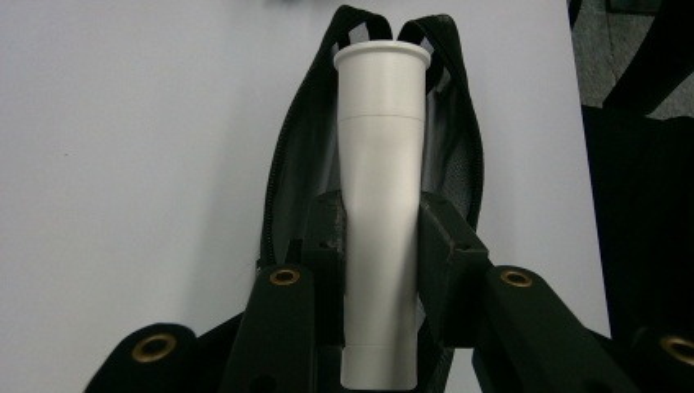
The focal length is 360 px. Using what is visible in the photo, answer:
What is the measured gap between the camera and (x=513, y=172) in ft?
0.712

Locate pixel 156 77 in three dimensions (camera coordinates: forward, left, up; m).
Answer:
(0.249, 0.135, 0.084)

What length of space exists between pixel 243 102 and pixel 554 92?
0.208m

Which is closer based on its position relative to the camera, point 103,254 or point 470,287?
point 470,287

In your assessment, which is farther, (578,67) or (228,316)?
(578,67)

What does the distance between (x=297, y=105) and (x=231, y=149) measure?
0.088 m

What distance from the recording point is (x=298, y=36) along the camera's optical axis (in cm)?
25.6

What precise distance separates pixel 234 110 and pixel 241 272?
108mm

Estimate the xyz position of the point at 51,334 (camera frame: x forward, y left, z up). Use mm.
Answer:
(197, 165, -77)

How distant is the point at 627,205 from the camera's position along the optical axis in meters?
0.322

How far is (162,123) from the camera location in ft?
0.778

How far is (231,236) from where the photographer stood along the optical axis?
21.1cm

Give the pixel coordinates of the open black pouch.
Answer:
(459, 156)

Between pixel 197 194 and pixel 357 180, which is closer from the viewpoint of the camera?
pixel 357 180

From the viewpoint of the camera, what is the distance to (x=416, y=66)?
97 mm

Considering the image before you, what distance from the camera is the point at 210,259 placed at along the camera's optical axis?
0.680 ft

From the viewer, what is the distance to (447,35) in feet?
0.535

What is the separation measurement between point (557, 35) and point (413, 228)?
0.768 ft
